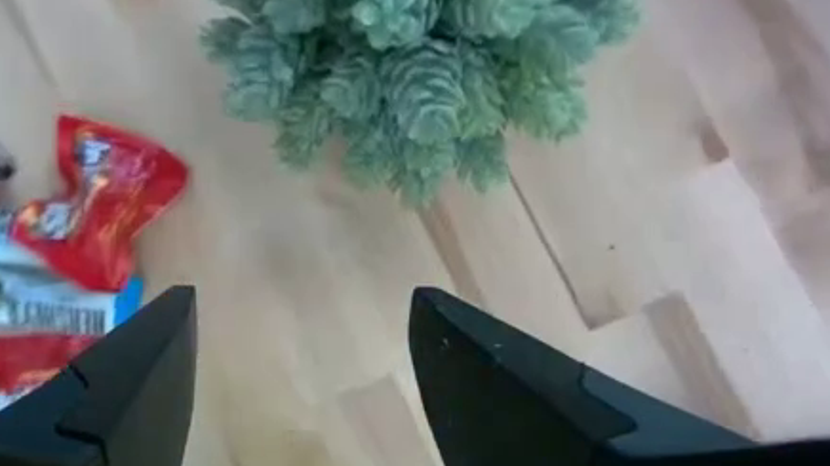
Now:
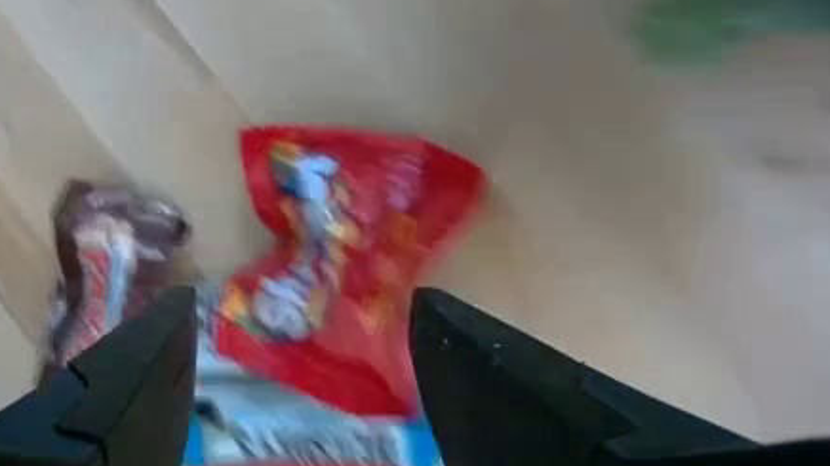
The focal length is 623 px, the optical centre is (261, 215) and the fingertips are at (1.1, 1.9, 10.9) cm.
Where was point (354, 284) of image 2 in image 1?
[102, 215]
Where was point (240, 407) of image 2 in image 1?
[17, 286]
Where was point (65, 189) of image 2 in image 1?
out of view
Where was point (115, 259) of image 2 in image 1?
out of view
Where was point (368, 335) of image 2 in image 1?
[101, 245]
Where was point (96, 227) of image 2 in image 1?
out of view
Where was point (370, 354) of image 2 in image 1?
[100, 257]
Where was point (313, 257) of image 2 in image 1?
[81, 197]
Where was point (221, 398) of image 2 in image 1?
[6, 279]
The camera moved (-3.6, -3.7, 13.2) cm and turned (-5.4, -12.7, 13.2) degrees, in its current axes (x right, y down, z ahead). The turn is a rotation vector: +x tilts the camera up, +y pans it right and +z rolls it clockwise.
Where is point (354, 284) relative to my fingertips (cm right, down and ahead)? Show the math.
Match in image 1: (102, 215)
Lens distortion: small
Corrected for the turn = (102, 215) rotated by (5.4, 12.7, -13.2) degrees = (240, 177)
Shift in x = 240 - 354 = -114 px
Pixels from centre = 240 - 261 = -21 px
Depth = (focal length · move right - pixels from centre · move ahead) / shift = (623 · (-3.6) - (-21) · 13.2) / (-114) = (-2242.8 - (-277.2)) / (-114) = -1965.6 / (-114) = 17.2 cm
Right of the camera = (x - centre x) · depth / focal length = (354 - 261) · 17.2 / 623 = 2.6 cm
Down from the camera = (y - centre y) · depth / focal length = (284 - 215) · 17.2 / 623 = 1.9 cm
Offset = (right, down, depth) - fingertips = (2.6, 1.9, 17.2) - (1.1, 1.9, 10.9) = (1.5, 0.0, 6.3) cm
Is that point where the fingertips would close? no
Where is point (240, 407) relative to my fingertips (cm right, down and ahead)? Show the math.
Match in image 1: (17, 286)
Lens distortion: small
Corrected for the turn = (17, 286) rotated by (5.4, 12.7, -13.2) degrees = (180, 260)
Shift in y = 260 - 407 = -147 px
Pixels from centre = 260 - 215 = 45 px
Depth = (focal length · move down - pixels from centre · move ahead) / shift = (623 · (-3.7) - 45 · 13.2) / (-147) = (-2305.1 - 594) / (-147) = -2899.1 / (-147) = 19.7 cm
Right of the camera = (x - centre x) · depth / focal length = (240 - 261) · 19.7 / 623 = -0.7 cm
Down from the camera = (y - centre y) · depth / focal length = (407 - 215) · 19.7 / 623 = 6.1 cm
Offset = (right, down, depth) - fingertips = (-0.7, 6.1, 19.7) - (1.1, 1.9, 10.9) = (-1.8, 4.2, 8.8) cm
Is that point where the fingertips would close? no
